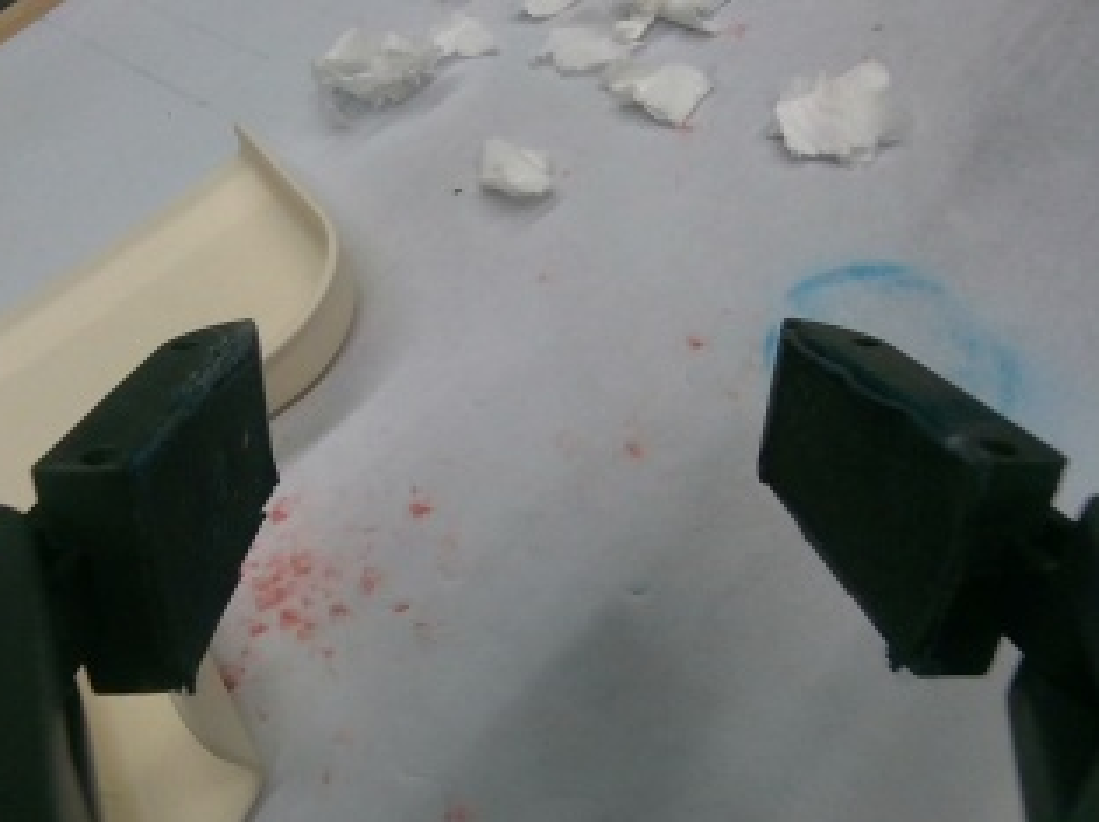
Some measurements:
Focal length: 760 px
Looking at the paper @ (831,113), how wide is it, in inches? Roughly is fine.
The width of the paper @ (831,113) is 1 in.
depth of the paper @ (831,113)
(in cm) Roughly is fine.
From the viewpoint of this photo, the paper @ (831,113) is 19 cm away.
